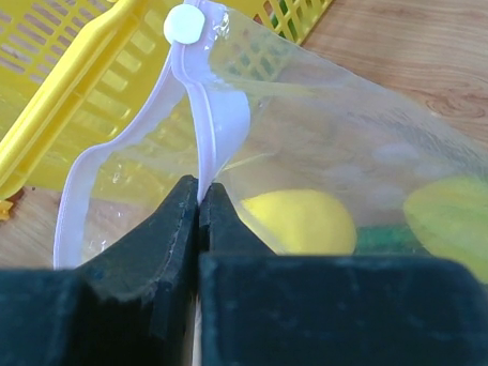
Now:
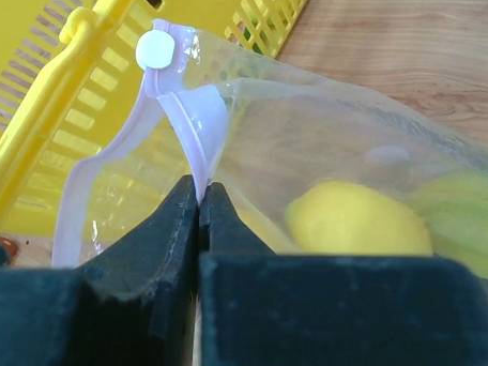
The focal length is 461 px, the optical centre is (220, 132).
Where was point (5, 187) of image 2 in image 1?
[36, 142]
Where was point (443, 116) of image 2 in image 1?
[471, 118]
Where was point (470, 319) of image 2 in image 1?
on the gripper
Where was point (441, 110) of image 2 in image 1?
[470, 112]
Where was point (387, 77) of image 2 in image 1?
[420, 71]
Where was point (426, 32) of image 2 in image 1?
[466, 30]
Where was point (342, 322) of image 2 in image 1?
on the gripper
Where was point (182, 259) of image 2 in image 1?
on the gripper
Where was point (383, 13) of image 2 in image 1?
[424, 4]
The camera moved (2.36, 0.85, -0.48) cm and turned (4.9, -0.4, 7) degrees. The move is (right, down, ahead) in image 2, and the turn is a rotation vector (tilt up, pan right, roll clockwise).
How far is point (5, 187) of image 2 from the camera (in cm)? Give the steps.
Same point in image 1: (36, 142)
Lens distortion: small
Corrected for the turn = (36, 142) rotated by (-4.9, 0.4, -7) degrees = (43, 204)
Disparity in x = 43 − 5 = 38 px
Pixels from centre = 43 − 220 = -177 px
Depth = (focal length × move right − pixels from centre × move ahead) / disparity = (461 × 2.36 − (-177) × (-0.48)) / 38 = (1087.96 − 84.96) / 38 = 1003 / 38 = 26.4 cm
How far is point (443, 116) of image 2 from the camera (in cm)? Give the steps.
Same point in image 1: (471, 118)
Lens distortion: small
Corrected for the turn = (471, 118) rotated by (-4.9, 0.4, -7) degrees = (474, 127)
Disparity in x = 474 − 443 = 31 px
Pixels from centre = 474 − 220 = 254 px
Depth = (focal length × move right − pixels from centre × move ahead) / disparity = (461 × 2.36 − 254 × (-0.48)) / 31 = (1087.96 − (-121.92)) / 31 = 1209.88 / 31 = 39.0 cm
